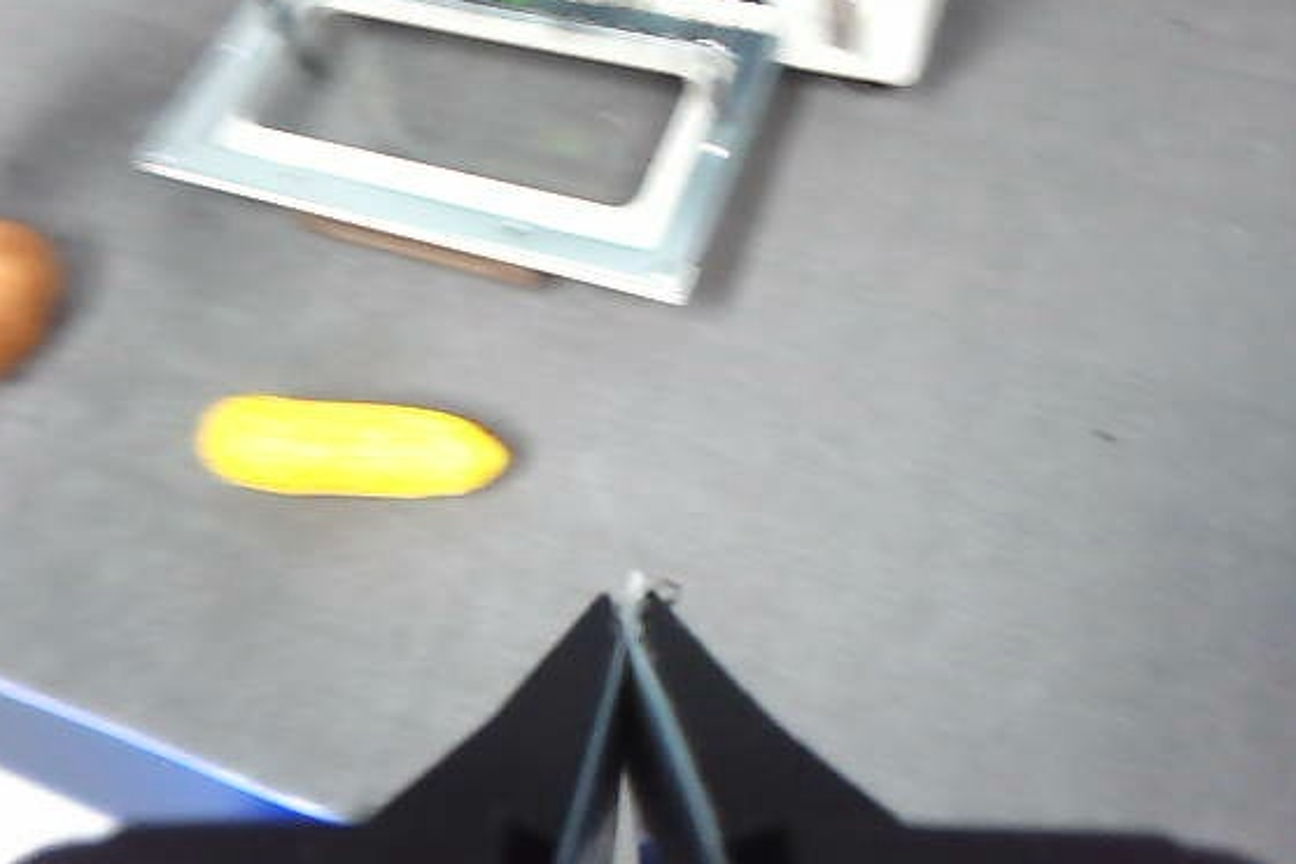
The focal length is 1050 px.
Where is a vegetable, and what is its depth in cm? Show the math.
Position in the image: (325, 448)
Edge pixels: (350, 494), (355, 404)
Size in the image = √((355 − 350)² + (494 − 404)²) = 90 px
True size ≈ 4.0 cm
Depth = focal length × true size ÷ size in the image = 1050 × 4.0 ÷ 90 = 46.7 cm
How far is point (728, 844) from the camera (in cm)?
7.5
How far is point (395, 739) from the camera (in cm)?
44.0
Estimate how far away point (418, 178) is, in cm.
51.9
